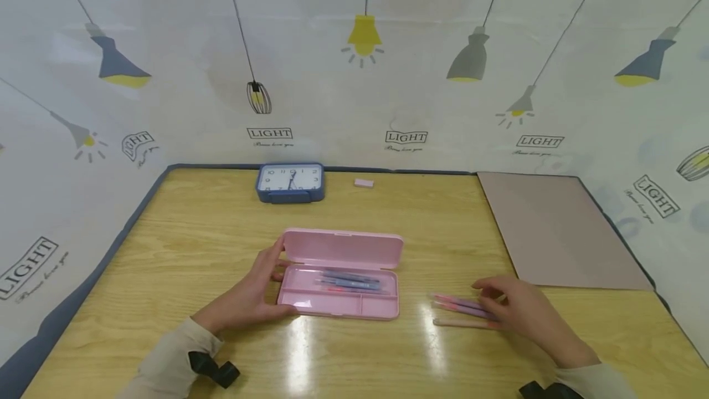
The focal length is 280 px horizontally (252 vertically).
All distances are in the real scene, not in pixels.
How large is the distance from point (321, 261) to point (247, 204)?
0.24 metres

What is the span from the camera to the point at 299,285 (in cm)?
48.3

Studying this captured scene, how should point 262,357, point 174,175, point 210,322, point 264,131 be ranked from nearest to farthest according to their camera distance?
point 210,322
point 262,357
point 264,131
point 174,175

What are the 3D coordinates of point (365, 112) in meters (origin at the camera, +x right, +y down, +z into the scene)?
(0.024, -0.194, 0.555)

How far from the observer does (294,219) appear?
588 mm

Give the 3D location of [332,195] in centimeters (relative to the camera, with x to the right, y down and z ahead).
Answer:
(-4.9, -1.1, 63.2)

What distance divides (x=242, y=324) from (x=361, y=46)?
0.50 m

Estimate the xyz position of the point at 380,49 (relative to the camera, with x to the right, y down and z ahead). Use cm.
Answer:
(4.3, -27.2, 45.3)

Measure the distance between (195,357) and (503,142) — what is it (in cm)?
68.9

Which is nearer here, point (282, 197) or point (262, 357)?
point (262, 357)

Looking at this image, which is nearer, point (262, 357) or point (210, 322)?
point (210, 322)

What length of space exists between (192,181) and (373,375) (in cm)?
58.0

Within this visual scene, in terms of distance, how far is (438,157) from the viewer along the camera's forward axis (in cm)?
64.5

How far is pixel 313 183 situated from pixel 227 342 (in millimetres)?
357

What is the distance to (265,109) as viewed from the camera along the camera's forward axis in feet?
1.78

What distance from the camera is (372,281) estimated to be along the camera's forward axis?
49.2 cm

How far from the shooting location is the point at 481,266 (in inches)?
20.61

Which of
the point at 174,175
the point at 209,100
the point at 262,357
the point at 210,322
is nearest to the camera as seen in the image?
the point at 210,322

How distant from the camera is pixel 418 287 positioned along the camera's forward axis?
0.49 metres

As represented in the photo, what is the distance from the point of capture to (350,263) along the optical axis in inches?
19.49

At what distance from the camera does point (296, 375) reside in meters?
0.41

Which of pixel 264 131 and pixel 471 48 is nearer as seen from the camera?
pixel 471 48

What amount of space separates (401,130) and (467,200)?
22.6 cm
